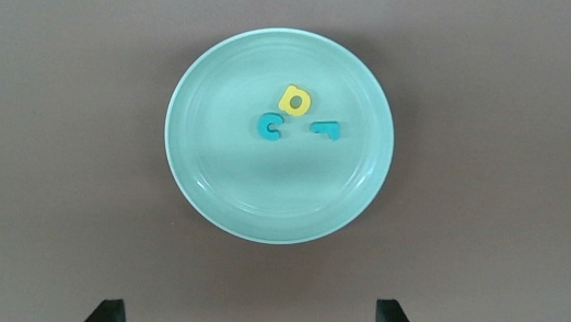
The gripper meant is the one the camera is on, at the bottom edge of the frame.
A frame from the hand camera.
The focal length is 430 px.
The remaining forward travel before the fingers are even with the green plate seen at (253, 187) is 24 centimeters.
